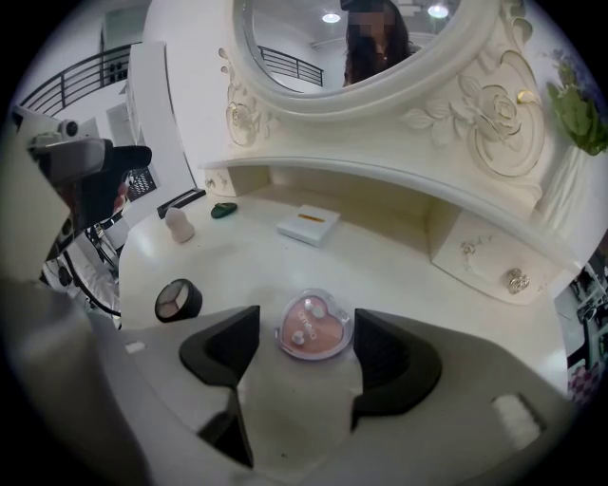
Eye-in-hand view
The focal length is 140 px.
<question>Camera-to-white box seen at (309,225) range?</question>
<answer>About 18.3 centimetres</answer>
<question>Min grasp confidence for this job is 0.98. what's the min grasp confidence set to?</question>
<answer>0.98</answer>
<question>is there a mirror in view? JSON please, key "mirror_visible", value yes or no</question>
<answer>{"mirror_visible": "yes"}</answer>
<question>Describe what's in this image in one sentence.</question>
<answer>A gripper reaches over a white vanity table with a carved mirror, with a pink heart compact between its jaws and a few other small items on the tabletop.</answer>
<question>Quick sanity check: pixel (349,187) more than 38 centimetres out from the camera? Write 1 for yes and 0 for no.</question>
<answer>0</answer>
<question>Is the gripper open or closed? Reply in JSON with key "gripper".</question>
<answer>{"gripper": "open"}</answer>
